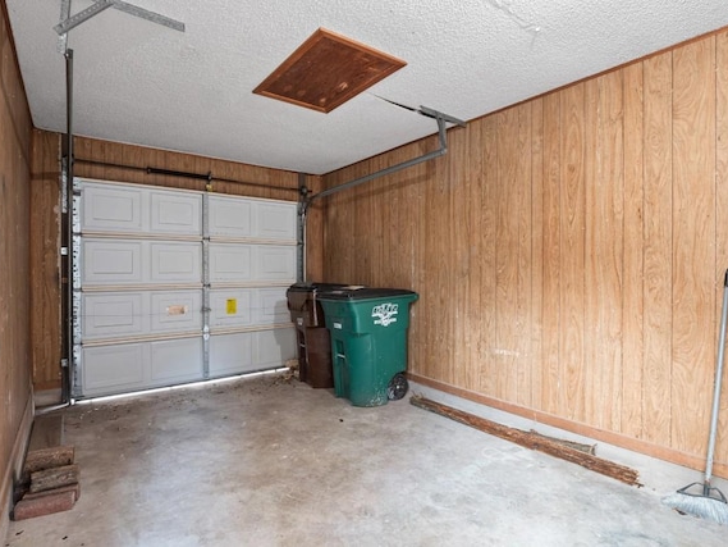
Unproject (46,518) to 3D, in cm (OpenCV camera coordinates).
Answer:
(-171, 132, 211)

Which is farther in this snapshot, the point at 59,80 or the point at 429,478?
the point at 59,80

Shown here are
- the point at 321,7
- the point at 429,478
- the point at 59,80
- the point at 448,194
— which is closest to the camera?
the point at 321,7

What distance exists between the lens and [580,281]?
273 cm

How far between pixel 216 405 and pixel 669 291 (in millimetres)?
3864

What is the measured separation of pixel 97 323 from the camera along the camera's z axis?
409 cm

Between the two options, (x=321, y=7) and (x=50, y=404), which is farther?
(x=50, y=404)

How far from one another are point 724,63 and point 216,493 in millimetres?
3823

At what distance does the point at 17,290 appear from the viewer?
2690mm

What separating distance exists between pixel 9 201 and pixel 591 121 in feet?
12.4

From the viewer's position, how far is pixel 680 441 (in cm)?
226

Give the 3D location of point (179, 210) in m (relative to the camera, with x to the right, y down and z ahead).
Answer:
(-2.15, -0.73, 4.55)

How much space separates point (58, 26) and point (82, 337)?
306 centimetres

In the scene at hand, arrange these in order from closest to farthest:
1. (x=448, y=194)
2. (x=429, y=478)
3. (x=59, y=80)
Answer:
(x=429, y=478), (x=59, y=80), (x=448, y=194)

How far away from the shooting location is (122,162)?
426 cm

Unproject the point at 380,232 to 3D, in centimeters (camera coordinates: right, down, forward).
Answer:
(20, -49, 459)

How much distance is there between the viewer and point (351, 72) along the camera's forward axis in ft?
8.82

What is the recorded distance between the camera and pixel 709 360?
2.16 meters

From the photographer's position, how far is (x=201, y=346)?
4.69 meters

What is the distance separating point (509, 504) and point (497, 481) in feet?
0.77

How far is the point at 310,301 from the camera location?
13.9 ft

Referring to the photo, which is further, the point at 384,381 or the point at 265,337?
the point at 265,337

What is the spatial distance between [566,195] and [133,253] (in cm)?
428
